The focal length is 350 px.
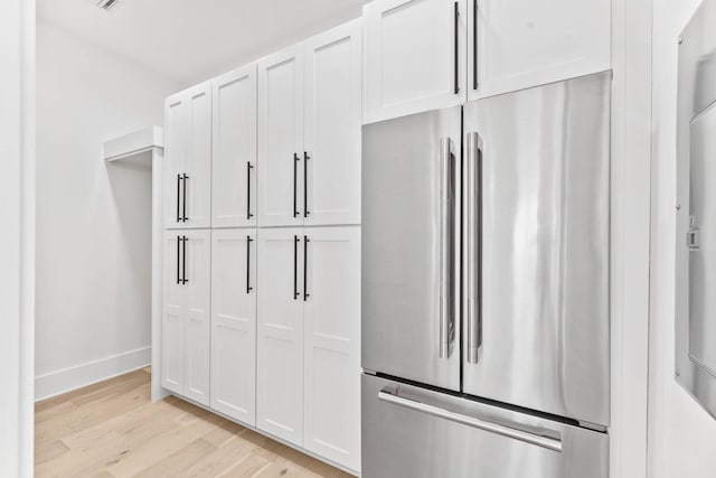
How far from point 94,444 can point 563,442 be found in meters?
2.59

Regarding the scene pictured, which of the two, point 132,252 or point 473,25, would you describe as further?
point 132,252

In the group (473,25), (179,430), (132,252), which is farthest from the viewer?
(132,252)

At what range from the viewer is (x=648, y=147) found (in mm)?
1116

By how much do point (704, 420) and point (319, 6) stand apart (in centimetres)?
299

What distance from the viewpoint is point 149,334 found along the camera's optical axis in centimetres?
358

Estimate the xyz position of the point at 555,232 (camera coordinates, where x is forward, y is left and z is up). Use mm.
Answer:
(1183, -665, 23)

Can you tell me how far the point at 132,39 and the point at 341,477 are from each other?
12.3 feet

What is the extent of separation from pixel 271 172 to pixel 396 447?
1583 mm

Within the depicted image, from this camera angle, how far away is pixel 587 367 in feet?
3.71

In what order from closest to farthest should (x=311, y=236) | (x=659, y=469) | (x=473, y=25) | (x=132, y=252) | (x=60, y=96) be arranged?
(x=659, y=469)
(x=473, y=25)
(x=311, y=236)
(x=60, y=96)
(x=132, y=252)

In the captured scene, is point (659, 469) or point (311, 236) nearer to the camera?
point (659, 469)

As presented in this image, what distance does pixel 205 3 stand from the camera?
2570 mm

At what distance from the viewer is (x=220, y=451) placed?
6.93ft

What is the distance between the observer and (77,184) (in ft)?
9.86

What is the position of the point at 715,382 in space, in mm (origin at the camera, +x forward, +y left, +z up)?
(649, -661, -265)

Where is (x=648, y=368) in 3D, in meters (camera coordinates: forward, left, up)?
(1.09, -0.90, -0.40)

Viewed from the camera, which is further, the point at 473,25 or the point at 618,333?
the point at 473,25

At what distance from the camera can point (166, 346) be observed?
2.71m

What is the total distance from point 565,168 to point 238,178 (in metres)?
1.85

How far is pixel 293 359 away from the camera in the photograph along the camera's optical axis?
2.00 meters

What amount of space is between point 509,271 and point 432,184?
0.44 meters

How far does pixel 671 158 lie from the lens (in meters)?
0.94
